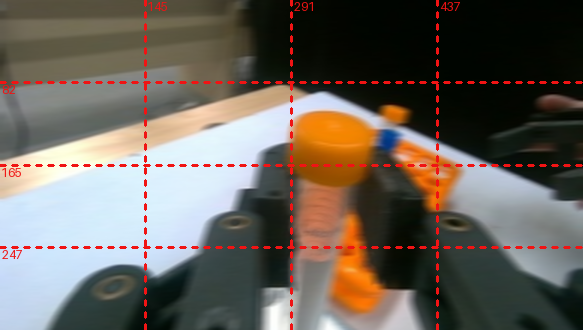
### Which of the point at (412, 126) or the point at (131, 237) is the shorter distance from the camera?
point at (131, 237)

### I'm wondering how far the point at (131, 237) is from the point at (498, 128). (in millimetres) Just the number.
1062

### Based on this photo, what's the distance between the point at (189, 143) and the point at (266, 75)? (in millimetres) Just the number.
1139

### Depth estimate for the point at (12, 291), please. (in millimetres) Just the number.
241

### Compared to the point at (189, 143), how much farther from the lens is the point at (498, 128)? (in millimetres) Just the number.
559

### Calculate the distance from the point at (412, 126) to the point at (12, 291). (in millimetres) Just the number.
1174

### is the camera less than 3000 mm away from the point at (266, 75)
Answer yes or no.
Yes.

